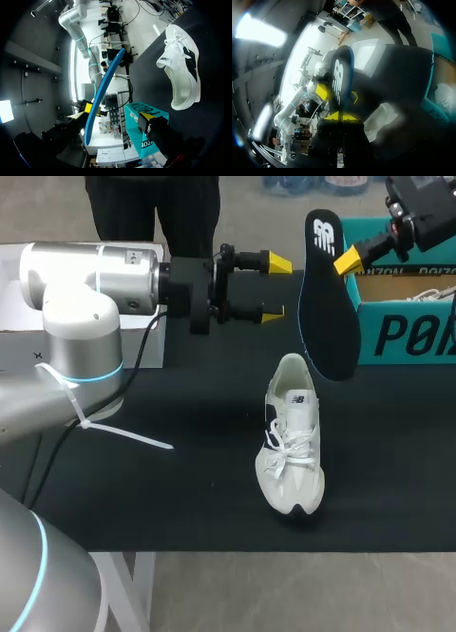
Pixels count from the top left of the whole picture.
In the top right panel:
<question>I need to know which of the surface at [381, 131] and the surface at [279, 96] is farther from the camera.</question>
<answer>The surface at [279, 96].</answer>
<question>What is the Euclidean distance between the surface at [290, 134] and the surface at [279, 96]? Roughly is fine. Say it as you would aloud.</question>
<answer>Four hundred ninety-five centimetres.</answer>
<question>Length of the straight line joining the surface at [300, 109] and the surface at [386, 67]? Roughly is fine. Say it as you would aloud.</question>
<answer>Two hundred eighty-five centimetres.</answer>
